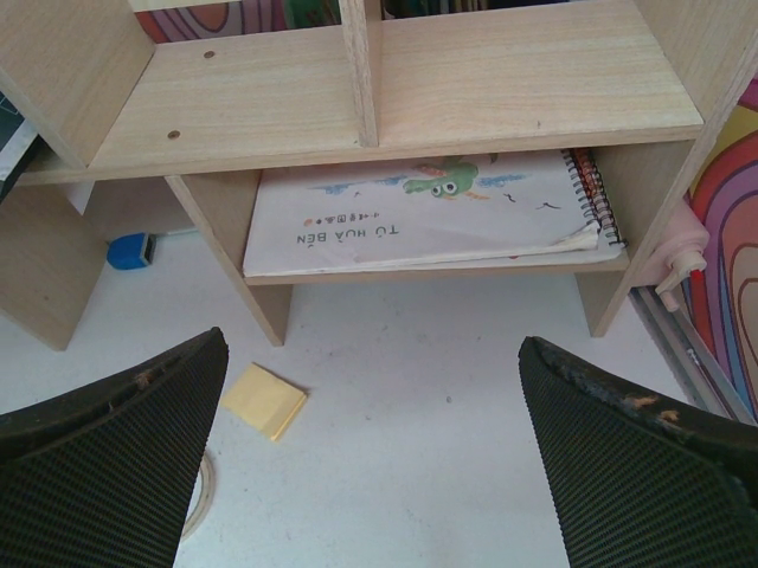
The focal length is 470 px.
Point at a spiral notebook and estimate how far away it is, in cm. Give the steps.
Pixel: (522, 207)
Edges: (253, 219), (606, 205)
Size in pixels = √((606 - 253)² + (219 - 205)²) = 353 px
Actual size ≈ 29.5 cm
Distance from the camera = focal length × actual size / size in pixels = 470 × 29.5 / 353 = 39.3 cm
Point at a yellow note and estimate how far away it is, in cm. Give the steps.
Pixel: (262, 399)
Edges: (248, 422), (277, 379)
Size in pixels = √((277 - 248)² + (422 - 379)²) = 52 px
Actual size ≈ 4.8 cm
Distance from the camera = focal length × actual size / size in pixels = 470 × 4.8 / 52 = 43.4 cm
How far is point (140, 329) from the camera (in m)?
0.53
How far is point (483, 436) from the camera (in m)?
0.42
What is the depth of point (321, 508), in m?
0.40
